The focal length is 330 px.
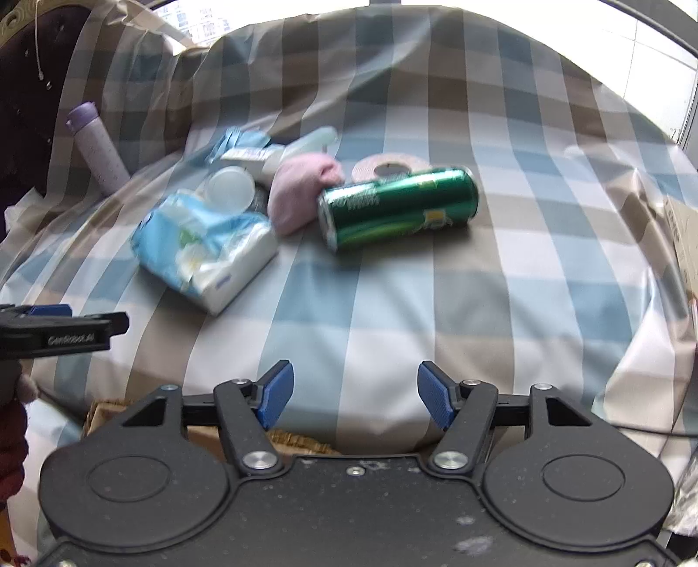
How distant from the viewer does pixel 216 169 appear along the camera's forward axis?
38.7 cm

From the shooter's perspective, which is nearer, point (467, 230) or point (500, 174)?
point (467, 230)

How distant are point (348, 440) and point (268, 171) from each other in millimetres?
267

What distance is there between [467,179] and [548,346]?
0.158 m

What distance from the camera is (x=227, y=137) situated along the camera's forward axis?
15.30 inches

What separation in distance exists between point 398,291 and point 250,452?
203 millimetres

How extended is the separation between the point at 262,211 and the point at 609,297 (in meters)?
0.339

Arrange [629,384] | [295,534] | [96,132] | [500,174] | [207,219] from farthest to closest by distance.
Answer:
[96,132]
[500,174]
[207,219]
[629,384]
[295,534]

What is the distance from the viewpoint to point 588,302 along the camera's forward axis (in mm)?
229

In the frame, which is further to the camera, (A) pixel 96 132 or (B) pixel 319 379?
(A) pixel 96 132

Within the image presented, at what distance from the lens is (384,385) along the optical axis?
0.694 ft

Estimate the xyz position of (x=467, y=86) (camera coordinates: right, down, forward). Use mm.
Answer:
(173, -313, 414)

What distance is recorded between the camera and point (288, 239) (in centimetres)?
30.5

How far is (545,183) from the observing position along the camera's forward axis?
0.343 m

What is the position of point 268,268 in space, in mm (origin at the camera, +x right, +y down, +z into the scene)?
(-77, -18, 284)

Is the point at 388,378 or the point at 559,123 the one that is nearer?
the point at 388,378

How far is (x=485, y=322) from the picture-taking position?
9.06 inches

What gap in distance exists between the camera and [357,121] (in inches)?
17.06

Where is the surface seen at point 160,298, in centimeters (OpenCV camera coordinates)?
(-18.5, 0.9, 27.0)

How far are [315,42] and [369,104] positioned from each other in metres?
0.159

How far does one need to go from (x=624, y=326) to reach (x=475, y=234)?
16.7 cm

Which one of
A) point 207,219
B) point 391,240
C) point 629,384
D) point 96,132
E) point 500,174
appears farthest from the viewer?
point 96,132

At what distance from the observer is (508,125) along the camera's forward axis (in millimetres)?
410
